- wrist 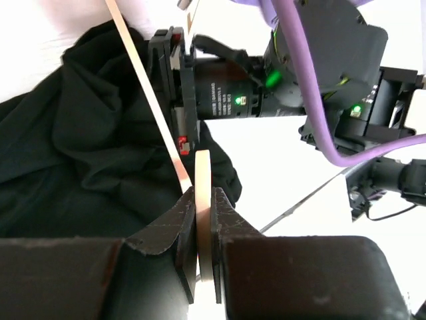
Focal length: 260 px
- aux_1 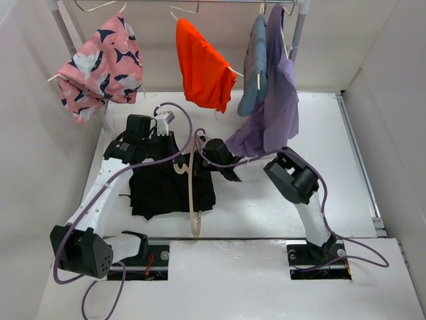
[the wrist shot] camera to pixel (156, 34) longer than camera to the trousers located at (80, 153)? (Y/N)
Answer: N
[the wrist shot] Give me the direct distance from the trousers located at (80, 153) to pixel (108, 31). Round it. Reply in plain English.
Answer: Around 13 cm.
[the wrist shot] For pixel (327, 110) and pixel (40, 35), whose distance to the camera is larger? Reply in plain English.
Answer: The more distant is pixel (40, 35).
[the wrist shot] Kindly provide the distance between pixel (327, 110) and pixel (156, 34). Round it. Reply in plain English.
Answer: It's about 15 cm.
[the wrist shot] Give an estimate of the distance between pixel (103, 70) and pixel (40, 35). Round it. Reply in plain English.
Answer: ~6 cm
